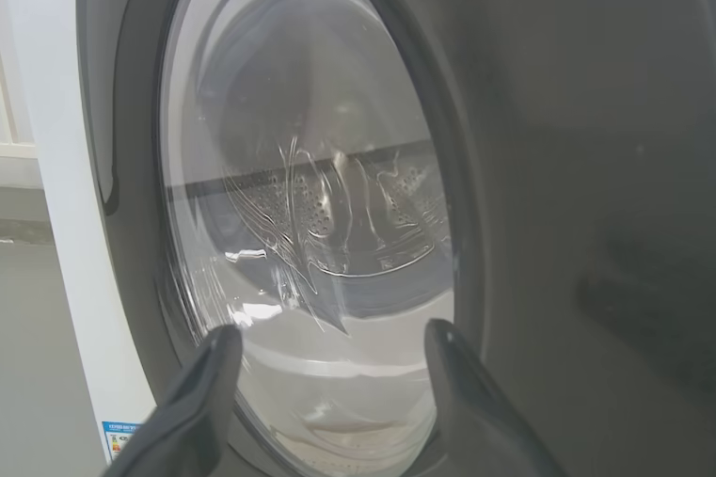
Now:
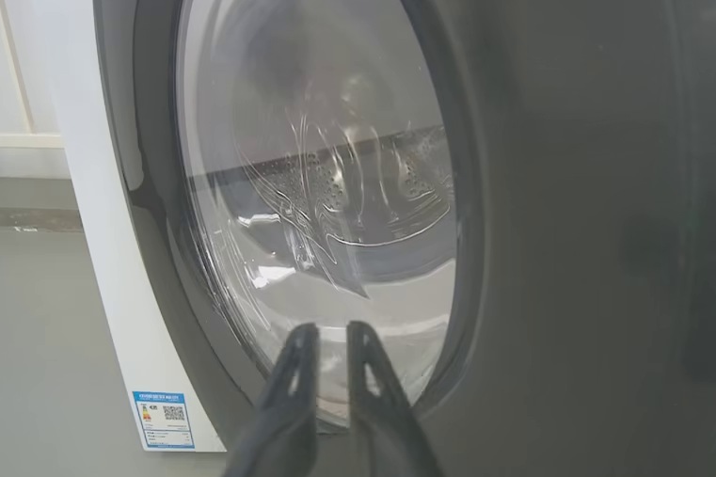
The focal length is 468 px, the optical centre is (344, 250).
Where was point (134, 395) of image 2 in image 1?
[103, 425]
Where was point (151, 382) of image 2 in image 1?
[120, 411]
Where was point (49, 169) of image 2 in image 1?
[29, 179]
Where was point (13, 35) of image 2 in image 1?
out of view
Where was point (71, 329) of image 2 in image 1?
[42, 348]
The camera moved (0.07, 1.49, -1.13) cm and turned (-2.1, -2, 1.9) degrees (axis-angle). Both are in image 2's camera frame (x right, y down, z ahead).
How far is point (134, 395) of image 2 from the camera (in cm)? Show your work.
In image 1: (103, 425)
Lens distortion: small
With the camera's turn undone = (103, 425) rotated by (2.1, 2, -1.9) degrees = (132, 410)
Parallax in y = 410 − 395 = 15 px
Pixels from centre = 410 − 250 = 160 px
Depth = (focal length × move down − pixels from centre × move ahead) / parallax = (468 × 1.49 − 160 × (-1.13)) / 15 = (697.32 − (-180.8)) / 15 = 878.12 / 15 = 58.5 cm
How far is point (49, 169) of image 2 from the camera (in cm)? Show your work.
In image 1: (29, 179)
Lens distortion: small
With the camera's turn undone = (29, 179) rotated by (2.1, 2, -1.9) degrees = (48, 173)
Parallax in y = 173 − 169 = 4 px, too small to triangulate
Depth ≈ 128.0 cm
